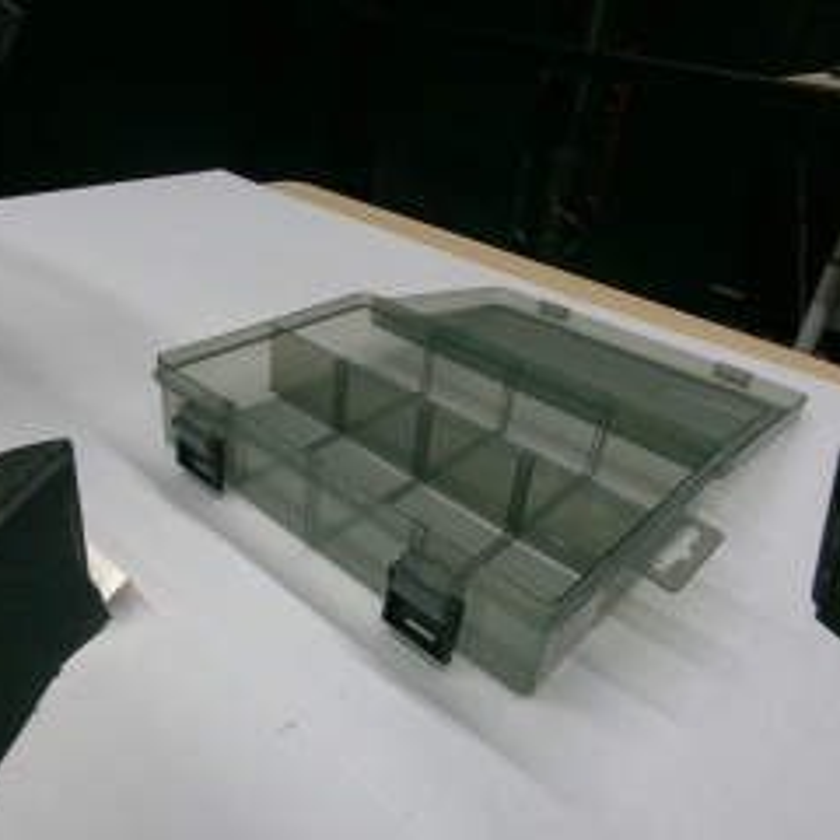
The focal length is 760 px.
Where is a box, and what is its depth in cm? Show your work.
Location: (477, 439)
Edges: (164, 355), (704, 558)
Size in the image = √((704 − 164)² + (558 − 355)²) = 577 px
Physical size ≈ 22.4 cm
Depth = focal length × physical size ÷ size in the image = 760 × 22.4 ÷ 577 = 29.5 cm
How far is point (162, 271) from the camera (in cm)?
51.3
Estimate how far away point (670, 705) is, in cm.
23.7
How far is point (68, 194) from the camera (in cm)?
64.3
